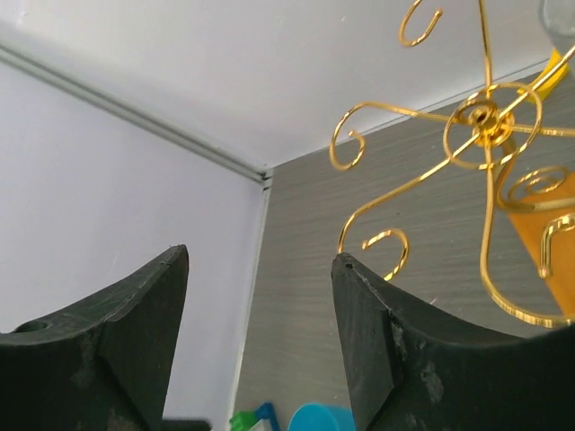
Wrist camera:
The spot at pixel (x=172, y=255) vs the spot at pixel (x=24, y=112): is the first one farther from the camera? No.
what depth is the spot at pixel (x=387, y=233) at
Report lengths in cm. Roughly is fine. 65 centimetres.
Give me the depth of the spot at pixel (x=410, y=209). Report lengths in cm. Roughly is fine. 65 centimetres.
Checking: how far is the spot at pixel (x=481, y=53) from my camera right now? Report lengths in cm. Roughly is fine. 58 centimetres.
